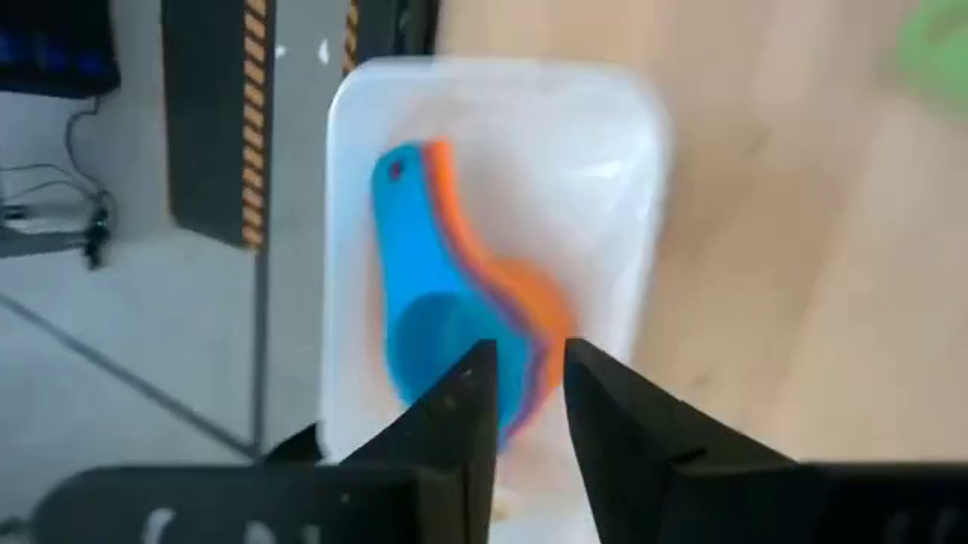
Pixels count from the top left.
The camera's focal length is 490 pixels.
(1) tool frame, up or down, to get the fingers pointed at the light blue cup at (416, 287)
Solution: Go down.
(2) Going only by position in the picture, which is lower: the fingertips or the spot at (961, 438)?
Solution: In the picture, the spot at (961, 438) appears lower than the fingertips.
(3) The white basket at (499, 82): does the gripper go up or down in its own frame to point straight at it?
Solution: It's up in the gripper's frame.
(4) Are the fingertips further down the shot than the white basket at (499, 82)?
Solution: Yes.
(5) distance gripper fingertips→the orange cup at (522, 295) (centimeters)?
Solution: The orange cup at (522, 295) is 10 cm away.
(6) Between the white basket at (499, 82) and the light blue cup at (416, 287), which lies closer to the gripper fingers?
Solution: The closer one is the light blue cup.
